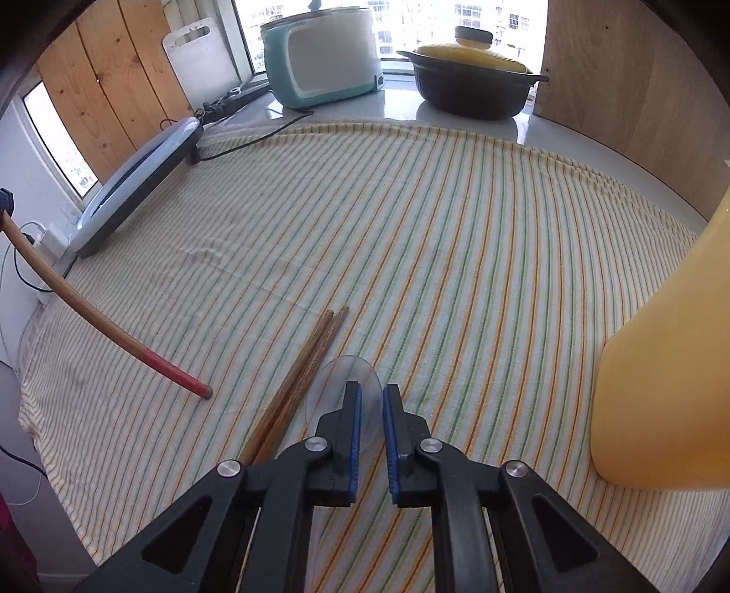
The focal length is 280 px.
pixel <521, 187> distance to camera: 19 cm
camera-to-pixel <246, 405> distance: 13 cm
pixel <568, 314> distance to camera: 14 cm
distance from pixel <219, 361> to pixel <152, 337>: 7 cm
distance between pixel <246, 405> and pixel <340, 109>: 36 cm
pixel <152, 337> depth value: 15 cm
